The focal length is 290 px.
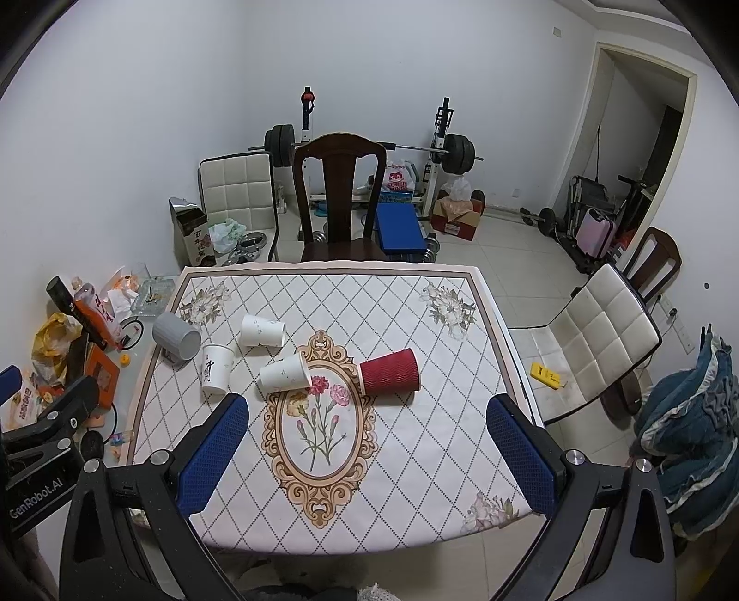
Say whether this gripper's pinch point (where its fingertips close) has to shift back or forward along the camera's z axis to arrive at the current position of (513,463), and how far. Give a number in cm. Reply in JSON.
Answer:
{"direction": "back", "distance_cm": 4.8}

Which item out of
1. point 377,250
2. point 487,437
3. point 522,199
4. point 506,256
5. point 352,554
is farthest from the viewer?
point 522,199

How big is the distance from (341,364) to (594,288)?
0.955m

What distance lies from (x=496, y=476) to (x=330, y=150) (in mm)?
1233

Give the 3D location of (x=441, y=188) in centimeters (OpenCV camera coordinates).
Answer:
(58.6, -99.4, 206.5)

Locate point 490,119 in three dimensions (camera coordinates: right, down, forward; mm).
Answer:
(1006, -1587, 1771)

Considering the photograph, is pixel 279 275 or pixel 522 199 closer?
pixel 279 275

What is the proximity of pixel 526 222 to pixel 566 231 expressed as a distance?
46.1cm

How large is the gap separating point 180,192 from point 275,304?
0.874 m

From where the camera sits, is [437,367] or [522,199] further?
[522,199]

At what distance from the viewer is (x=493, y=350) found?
61.5 centimetres

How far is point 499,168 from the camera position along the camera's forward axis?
7.019 feet

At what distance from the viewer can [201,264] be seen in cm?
109.3

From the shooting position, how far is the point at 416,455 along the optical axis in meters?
0.456

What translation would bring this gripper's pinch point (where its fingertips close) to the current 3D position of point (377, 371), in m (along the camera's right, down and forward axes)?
(0.016, 0.063, 0.362)

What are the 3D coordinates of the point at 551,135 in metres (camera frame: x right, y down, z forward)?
(1.690, -1.642, 1.826)

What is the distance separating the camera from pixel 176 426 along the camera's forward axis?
43.5 cm

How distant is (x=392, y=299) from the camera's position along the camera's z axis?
0.692 metres

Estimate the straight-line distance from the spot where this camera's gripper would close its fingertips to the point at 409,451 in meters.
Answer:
0.397

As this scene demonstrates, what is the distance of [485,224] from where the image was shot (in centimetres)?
235.8

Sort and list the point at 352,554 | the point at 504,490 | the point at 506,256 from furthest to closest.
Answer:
the point at 506,256
the point at 504,490
the point at 352,554

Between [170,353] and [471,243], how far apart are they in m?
2.135

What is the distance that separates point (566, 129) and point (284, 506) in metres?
3.172

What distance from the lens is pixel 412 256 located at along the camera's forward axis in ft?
5.648

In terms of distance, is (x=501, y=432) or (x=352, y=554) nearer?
(x=501, y=432)

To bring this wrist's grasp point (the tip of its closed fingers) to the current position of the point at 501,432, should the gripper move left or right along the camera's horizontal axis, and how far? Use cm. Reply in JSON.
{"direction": "right", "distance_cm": 5.0}

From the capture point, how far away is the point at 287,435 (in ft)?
1.514
